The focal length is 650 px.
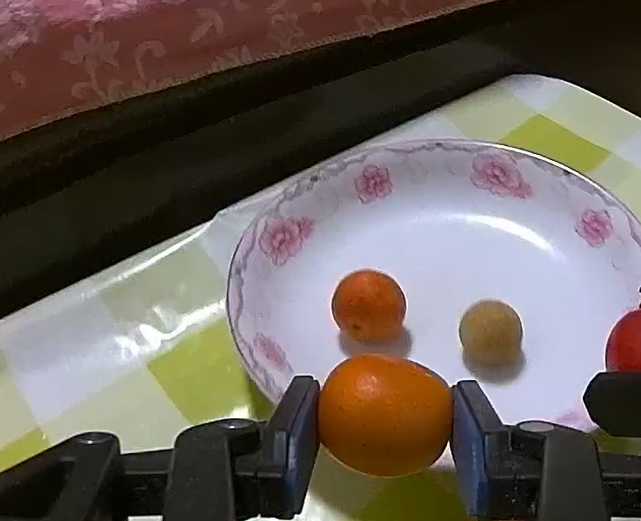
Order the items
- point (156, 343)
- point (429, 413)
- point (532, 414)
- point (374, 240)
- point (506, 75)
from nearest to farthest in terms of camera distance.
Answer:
point (429, 413)
point (532, 414)
point (156, 343)
point (374, 240)
point (506, 75)

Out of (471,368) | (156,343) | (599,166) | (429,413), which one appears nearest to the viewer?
(429,413)

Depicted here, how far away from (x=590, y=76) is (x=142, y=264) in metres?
0.364

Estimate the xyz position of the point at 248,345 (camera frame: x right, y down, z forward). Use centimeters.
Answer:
(-2.7, 3.2, 24.0)

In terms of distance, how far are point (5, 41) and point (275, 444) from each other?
0.234 metres

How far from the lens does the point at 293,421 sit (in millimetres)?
124

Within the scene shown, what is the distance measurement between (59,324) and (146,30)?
0.471 ft

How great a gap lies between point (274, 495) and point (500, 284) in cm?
19.9

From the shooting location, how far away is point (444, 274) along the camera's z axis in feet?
0.947

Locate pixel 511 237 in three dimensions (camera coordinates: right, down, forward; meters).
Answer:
(0.091, -0.011, 0.298)

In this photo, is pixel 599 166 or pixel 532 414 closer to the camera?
pixel 532 414

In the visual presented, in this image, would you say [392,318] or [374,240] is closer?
[392,318]

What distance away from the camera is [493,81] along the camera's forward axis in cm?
40.4

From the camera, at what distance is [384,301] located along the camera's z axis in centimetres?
25.1

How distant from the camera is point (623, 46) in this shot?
468 millimetres

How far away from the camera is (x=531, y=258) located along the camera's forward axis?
28.7 centimetres

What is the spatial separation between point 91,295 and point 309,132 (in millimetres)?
145

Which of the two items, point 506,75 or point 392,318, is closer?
point 392,318

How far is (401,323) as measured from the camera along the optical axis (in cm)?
25.9

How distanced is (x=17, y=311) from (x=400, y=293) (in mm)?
193

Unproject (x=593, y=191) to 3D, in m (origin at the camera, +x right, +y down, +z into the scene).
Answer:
(0.126, -0.032, 0.280)

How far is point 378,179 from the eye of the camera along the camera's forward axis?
12.56 inches

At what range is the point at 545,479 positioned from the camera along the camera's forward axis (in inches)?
3.45
